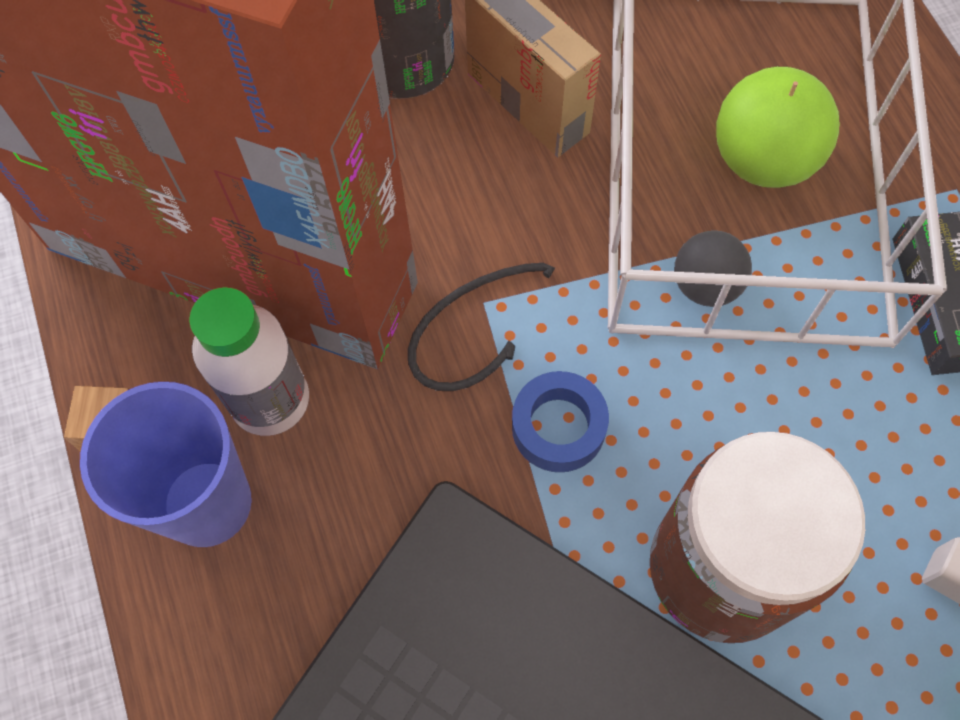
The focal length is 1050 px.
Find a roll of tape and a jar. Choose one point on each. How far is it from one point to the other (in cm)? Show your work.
Roll of tape: at (573, 394), depth: about 57.1 cm
Jar: at (757, 537), depth: about 43.5 cm
Difference in the image plane: about 8.4 cm
Depth difference = 57.1 - 43.5 = 13.6 cm
Distance = sqrt(difference in the image plane^2 + depth difference^2) = sqrt(8.4^2 + 13.6^2) = 16.0 cm
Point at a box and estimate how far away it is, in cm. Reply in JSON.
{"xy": [533, 68], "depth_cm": 59.4}
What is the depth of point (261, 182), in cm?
43.2
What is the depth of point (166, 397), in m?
0.50
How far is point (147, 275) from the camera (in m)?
0.60
